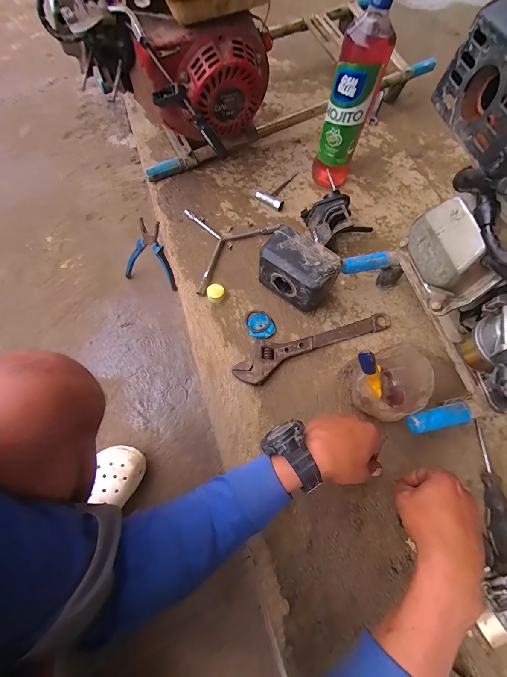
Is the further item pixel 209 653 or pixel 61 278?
pixel 61 278

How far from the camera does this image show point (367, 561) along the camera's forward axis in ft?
1.28

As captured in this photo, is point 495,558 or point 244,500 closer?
point 244,500

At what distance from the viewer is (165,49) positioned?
1.521 feet

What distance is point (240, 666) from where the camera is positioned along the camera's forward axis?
512mm

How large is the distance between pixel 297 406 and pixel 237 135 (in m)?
0.61

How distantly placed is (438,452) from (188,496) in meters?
0.38

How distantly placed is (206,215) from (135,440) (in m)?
0.51

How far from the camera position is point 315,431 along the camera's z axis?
32.8 cm

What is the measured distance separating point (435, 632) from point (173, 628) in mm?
529

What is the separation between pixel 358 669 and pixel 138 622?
212 millimetres

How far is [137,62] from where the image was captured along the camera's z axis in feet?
1.56

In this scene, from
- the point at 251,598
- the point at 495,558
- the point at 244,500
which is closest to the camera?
the point at 244,500

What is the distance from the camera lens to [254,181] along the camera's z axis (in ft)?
2.17

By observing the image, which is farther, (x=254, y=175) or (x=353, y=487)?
(x=254, y=175)

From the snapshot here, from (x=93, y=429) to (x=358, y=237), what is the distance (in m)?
0.59

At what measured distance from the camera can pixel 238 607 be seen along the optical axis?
1.802ft

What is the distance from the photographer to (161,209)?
615 millimetres

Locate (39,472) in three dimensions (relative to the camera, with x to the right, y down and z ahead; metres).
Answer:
(-0.186, 0.116, 0.253)

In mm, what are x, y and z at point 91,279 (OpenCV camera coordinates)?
(-445, -163, 798)

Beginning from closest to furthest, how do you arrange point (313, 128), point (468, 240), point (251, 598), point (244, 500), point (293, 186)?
point (468, 240) < point (244, 500) < point (251, 598) < point (293, 186) < point (313, 128)

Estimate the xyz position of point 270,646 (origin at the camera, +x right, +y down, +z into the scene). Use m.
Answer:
(0.030, 0.548, 0.516)

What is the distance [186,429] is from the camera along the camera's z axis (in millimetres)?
668
